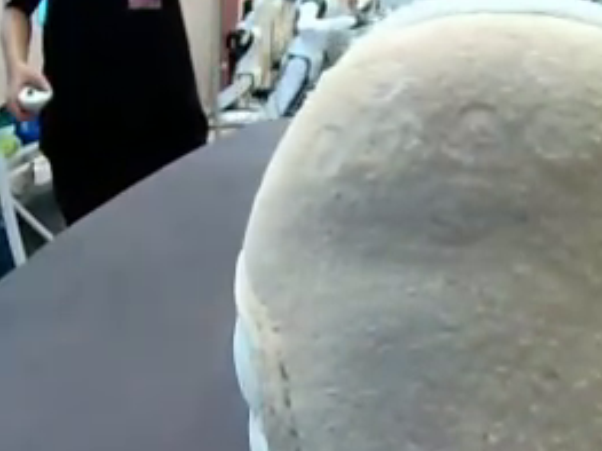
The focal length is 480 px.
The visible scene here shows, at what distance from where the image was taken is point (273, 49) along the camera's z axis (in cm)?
467.5

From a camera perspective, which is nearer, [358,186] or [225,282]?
[358,186]

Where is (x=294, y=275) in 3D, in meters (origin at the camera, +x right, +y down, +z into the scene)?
(-0.001, 0.006, 0.062)

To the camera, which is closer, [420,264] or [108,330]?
[420,264]

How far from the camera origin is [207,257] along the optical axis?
344 millimetres

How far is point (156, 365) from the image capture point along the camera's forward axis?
22.8 cm

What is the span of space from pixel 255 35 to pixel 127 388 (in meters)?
4.575

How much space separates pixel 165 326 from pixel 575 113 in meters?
0.248

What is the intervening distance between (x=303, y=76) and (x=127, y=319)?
315.8 centimetres

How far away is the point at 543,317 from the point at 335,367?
0.026 metres

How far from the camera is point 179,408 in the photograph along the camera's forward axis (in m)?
0.196

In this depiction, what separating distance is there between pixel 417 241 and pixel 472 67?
0.022 meters

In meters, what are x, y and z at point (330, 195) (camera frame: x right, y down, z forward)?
(0.004, -0.004, 0.059)

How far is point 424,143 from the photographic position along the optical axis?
5.4 cm

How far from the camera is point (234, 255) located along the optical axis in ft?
1.117

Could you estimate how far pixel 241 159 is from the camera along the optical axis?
0.643m

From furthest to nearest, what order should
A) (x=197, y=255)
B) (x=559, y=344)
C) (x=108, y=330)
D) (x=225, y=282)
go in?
(x=197, y=255), (x=225, y=282), (x=108, y=330), (x=559, y=344)

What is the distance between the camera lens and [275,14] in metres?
4.767

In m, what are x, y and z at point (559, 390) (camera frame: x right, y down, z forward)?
(0.028, 0.018, 0.045)

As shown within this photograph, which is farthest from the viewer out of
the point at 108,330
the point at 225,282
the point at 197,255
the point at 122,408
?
the point at 197,255

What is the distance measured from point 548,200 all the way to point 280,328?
0.037 meters

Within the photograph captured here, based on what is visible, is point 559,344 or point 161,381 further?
point 161,381

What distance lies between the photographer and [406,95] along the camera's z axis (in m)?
0.056
